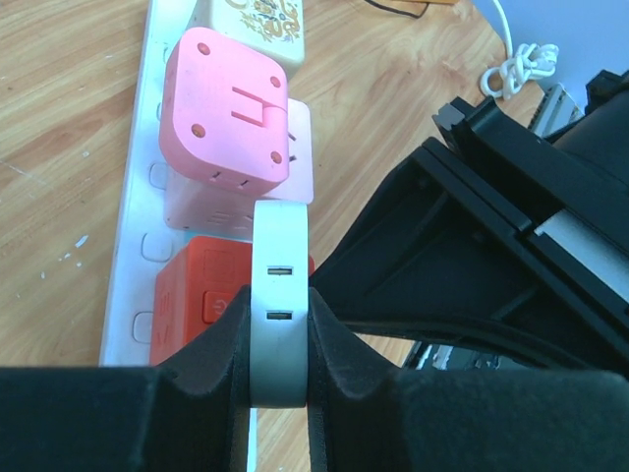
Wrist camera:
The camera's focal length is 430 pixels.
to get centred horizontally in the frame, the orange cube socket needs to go right.
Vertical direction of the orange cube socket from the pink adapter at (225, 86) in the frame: down
